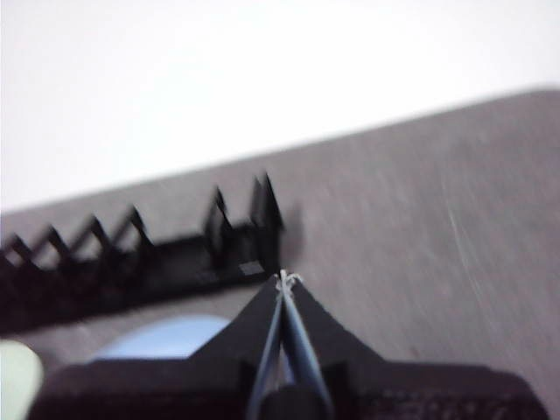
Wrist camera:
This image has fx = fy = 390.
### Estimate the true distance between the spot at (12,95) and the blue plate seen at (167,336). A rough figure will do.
65cm.

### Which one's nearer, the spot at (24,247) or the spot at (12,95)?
The spot at (24,247).

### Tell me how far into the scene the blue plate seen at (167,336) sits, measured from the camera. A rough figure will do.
37cm.

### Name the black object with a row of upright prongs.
A black rack

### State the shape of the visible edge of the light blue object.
Curved, like part of a circle

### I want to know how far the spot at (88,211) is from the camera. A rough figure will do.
75cm.

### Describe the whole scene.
A black rack with upright prongs sits on a greyish-brown surface, with a light blue rounded object and a pale green one partly visible near it. The gripper's dark fingers reach in from the bottom edge, and the background beyond the surface is bright white. The picture is somewhat blurry and tilted.

